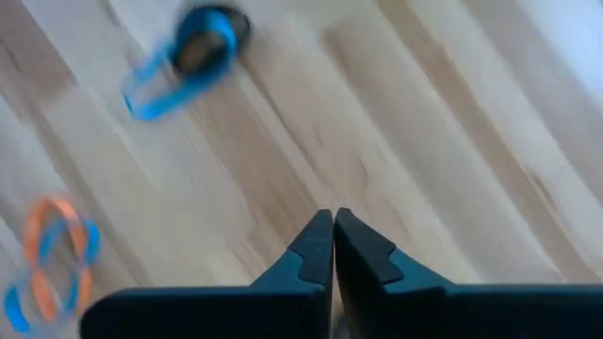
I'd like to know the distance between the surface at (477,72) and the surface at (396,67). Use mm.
roughly 51 mm
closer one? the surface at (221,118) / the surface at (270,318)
the surface at (270,318)
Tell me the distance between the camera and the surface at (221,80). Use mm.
roughly 187 mm
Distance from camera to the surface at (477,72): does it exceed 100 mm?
yes
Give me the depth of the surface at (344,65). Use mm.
roughly 187 mm
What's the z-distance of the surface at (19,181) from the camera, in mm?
roughly 187 mm
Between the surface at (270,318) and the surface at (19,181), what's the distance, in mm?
roughly 231 mm
